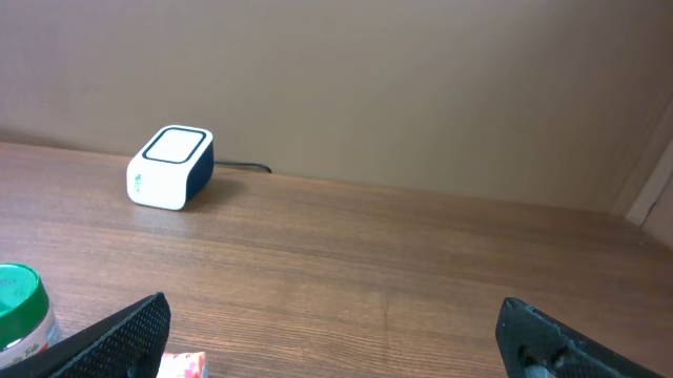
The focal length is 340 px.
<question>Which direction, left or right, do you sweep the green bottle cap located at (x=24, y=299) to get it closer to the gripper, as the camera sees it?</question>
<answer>right</answer>
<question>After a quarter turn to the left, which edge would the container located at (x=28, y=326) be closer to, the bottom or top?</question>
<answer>bottom</answer>
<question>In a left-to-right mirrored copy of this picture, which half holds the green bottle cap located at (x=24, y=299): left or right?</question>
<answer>right</answer>
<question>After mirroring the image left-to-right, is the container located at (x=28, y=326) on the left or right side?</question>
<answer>right</answer>
